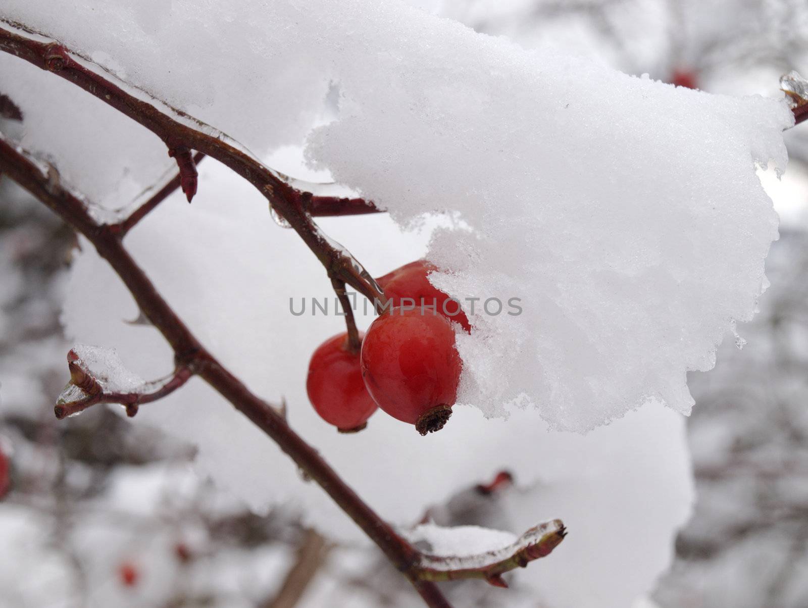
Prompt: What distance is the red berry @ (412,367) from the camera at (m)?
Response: 0.081 m

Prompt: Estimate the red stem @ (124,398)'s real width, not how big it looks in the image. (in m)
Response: 0.003 m

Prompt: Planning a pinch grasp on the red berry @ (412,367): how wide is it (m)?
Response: 0.009 m

